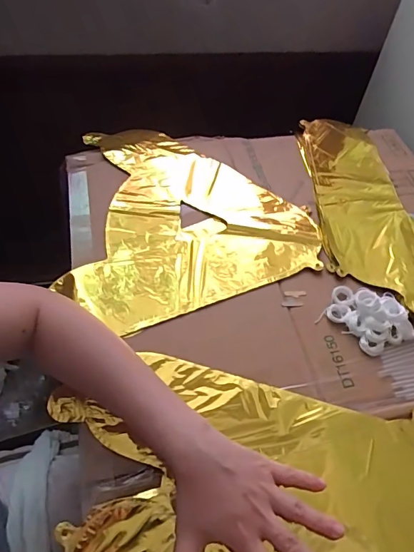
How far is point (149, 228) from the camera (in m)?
0.584
